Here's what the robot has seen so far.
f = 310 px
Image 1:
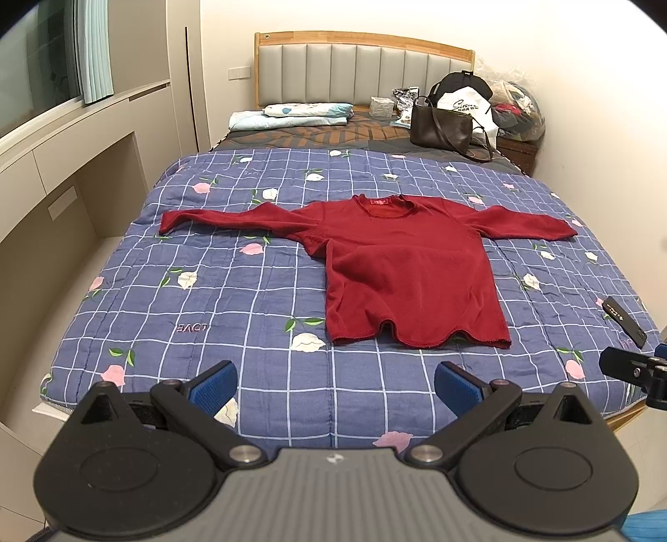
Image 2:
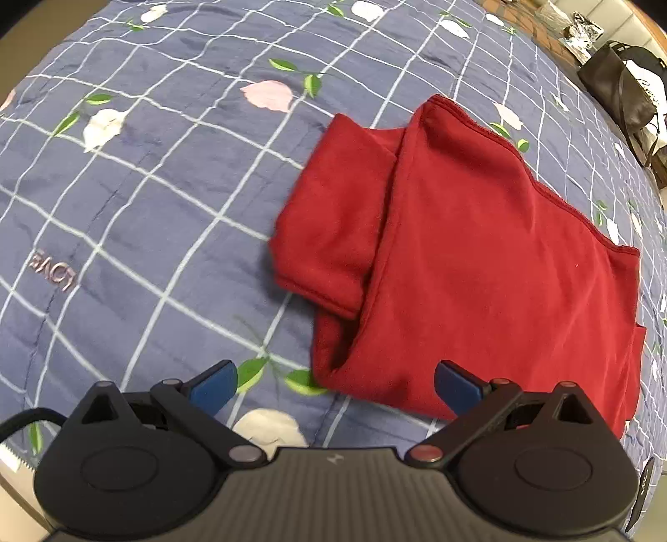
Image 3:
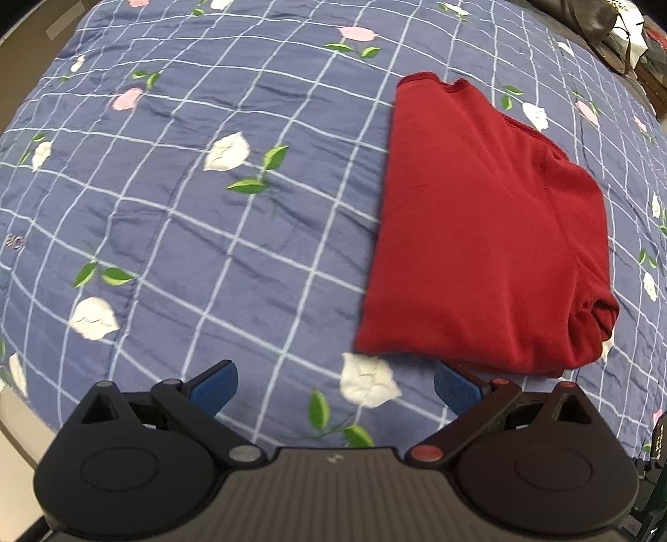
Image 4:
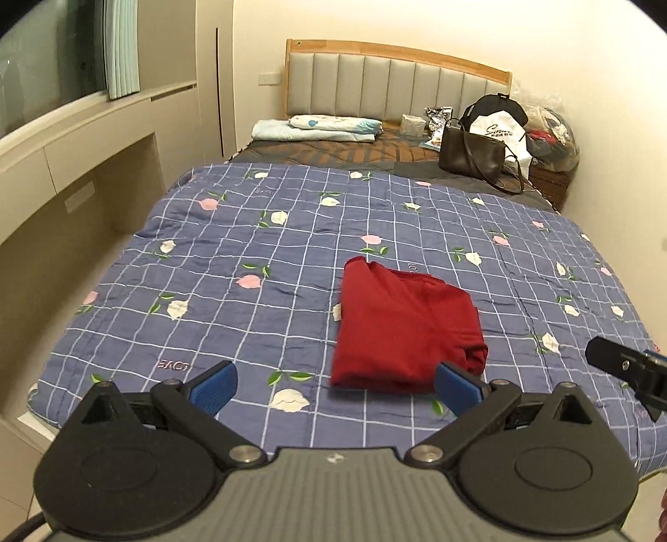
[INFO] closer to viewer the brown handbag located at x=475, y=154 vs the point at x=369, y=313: the point at x=369, y=313
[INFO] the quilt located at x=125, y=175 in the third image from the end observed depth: 19.2 cm
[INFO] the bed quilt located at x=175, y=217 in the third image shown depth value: 25.0 cm
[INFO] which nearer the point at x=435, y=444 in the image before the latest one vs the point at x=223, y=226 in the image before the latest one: the point at x=435, y=444 in the image before the latest one
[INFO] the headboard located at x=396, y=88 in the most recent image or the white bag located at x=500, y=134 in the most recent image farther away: the headboard
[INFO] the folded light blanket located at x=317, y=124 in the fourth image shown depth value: 146.8 cm
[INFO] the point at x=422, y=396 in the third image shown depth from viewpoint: 23.3 cm
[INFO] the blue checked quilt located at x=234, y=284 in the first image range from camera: 59.2 cm
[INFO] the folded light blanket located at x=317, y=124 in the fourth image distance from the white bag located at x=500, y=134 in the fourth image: 98.6 cm
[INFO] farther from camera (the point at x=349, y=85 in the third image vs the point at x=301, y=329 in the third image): the point at x=349, y=85 in the third image
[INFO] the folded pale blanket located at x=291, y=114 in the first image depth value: 147.7 cm
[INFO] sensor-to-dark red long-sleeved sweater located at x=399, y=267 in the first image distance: 58.8 cm
